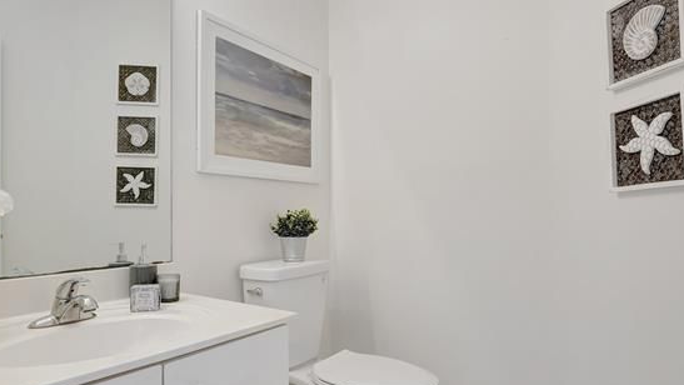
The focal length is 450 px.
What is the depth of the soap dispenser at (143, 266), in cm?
135.2
